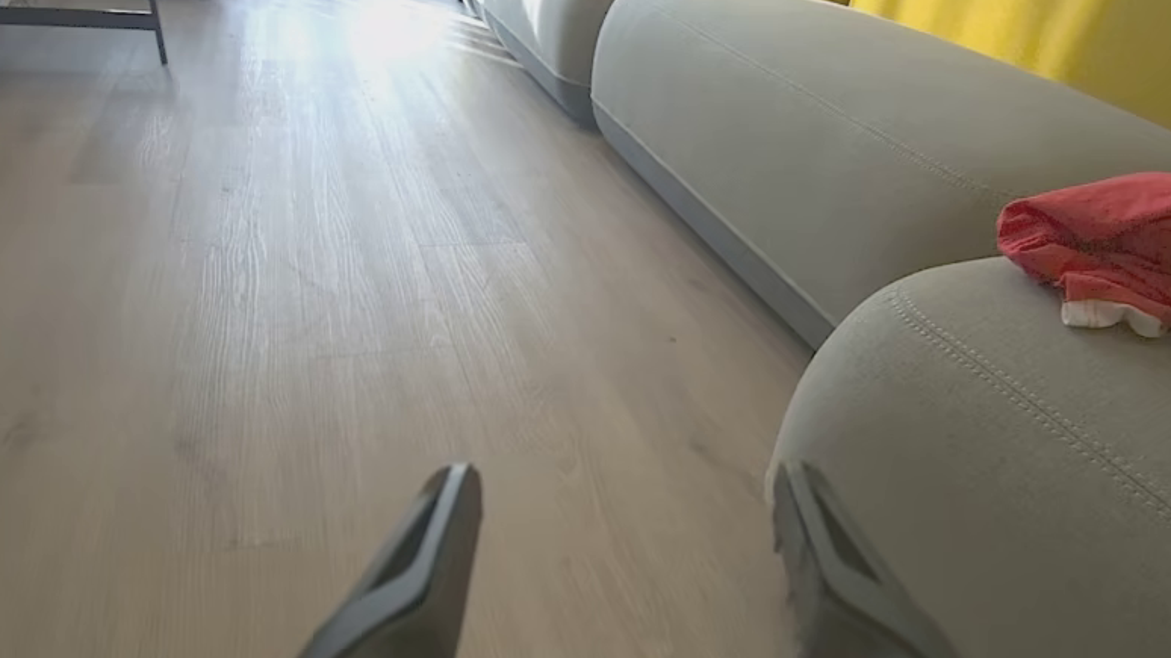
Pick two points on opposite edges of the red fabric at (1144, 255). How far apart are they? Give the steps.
True span ≈ 8.0 cm
Edges: (1131, 306), (1166, 175)
Span in pixels = √((1166 - 1131)² + (306 - 175)²) = 136 px
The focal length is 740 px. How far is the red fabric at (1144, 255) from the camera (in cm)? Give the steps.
Depth = focal length · true span / span in pixels = 740 · 8.0 / 136 = 43.5 cm
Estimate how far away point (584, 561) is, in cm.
73.2
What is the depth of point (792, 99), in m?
1.01
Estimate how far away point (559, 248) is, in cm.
128.5
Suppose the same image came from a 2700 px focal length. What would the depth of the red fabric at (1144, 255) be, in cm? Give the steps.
Depth = focal length · true span / span in pixels = 2700 · 8.0 / 136 = 158.8 cm
